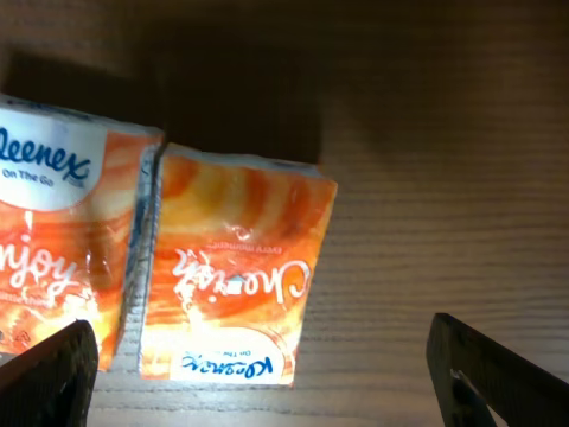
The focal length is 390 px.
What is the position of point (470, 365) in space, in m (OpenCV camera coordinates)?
(0.036, 0.030, 0.077)

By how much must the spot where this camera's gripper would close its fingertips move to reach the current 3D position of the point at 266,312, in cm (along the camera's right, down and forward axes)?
(0.2, -0.5, 2.1)

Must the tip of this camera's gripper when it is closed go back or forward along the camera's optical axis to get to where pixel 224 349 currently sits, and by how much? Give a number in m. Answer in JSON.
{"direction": "forward", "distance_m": 0.022}

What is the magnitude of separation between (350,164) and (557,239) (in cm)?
9.4

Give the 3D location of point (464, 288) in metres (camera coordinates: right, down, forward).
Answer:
(0.073, 0.031, 0.162)

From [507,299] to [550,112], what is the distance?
7.6 cm

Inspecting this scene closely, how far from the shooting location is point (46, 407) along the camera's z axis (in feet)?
0.25

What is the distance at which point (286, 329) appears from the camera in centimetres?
11.9

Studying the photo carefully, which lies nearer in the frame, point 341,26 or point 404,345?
point 341,26

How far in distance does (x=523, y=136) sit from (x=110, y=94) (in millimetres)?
146

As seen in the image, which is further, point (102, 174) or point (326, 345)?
point (326, 345)

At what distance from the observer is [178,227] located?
10.3cm

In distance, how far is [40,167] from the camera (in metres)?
0.09

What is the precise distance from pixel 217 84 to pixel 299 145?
34 mm

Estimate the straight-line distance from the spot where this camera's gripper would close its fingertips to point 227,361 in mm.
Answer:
28

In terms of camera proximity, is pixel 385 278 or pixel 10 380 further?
pixel 385 278

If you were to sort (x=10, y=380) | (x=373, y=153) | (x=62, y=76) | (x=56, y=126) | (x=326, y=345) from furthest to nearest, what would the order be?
(x=326, y=345) → (x=373, y=153) → (x=62, y=76) → (x=56, y=126) → (x=10, y=380)

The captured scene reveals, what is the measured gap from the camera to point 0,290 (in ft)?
0.33

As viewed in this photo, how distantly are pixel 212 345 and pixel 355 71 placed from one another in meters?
0.10

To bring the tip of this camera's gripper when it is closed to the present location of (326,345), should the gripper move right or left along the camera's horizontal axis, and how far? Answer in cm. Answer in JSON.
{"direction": "right", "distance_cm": 2.5}

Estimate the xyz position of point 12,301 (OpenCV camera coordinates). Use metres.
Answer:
(-0.077, 0.025, 0.102)

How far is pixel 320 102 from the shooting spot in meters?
0.13

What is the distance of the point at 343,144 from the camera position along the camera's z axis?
13.6 cm

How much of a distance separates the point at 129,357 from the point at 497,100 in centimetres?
16.7

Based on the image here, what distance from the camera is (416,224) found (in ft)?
0.49

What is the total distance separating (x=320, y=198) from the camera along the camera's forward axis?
11.2cm

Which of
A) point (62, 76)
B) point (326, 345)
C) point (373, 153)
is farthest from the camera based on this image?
point (326, 345)
